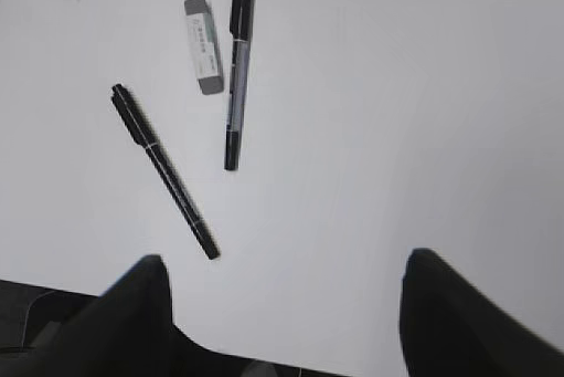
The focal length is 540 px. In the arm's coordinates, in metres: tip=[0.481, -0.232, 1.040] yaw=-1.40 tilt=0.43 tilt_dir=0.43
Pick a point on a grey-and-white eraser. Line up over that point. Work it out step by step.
Grey-and-white eraser: pixel (200, 23)
Where the gripper would land: (326, 213)
Offset right in the image ≈ -0.086 m
Offset up in the image ≈ 0.132 m
Image right, in the arm's axes = (cos(yaw), sin(yaw)) = (cos(-1.40), sin(-1.40)) = (0.170, -0.985)
Image up, in the arm's axes = (-sin(yaw), cos(yaw)) = (0.985, 0.170)
Move = offset right × image right + offset up × image up = -0.086 × (0.170, -0.985) + 0.132 × (0.985, 0.170) = (0.115, 0.107) m
New position = tip + move = (0.481, -0.232) + (0.115, 0.107) = (0.596, -0.125) m
Length of the move = √(0.115² + 0.107²) = 0.157 m
Already lined up (within 0.02 m)? 0.157 ≥ 0.02, so no
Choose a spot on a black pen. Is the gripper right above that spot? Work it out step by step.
Black pen: pixel (121, 98)
Where the gripper would land: (326, 213)
Offset right in the image ≈ -0.141 m
Offset up in the image ≈ 0.080 m
Image right, in the arm's axes = (cos(yaw), sin(yaw)) = (cos(-1.40), sin(-1.40)) = (0.170, -0.985)
Image up, in the arm's axes = (-sin(yaw), cos(yaw)) = (0.985, 0.170)
Move = offset right × image right + offset up × image up = -0.141 × (0.170, -0.985) + 0.080 × (0.985, 0.170) = (0.055, 0.152) m
New position = tip + move = (0.481, -0.232) + (0.055, 0.152) = (0.536, -0.080) m
Length of the move = √(0.055² + 0.152²) = 0.162 m
Lined up (within 0.02 m)? 0.162 ≥ 0.02, so no
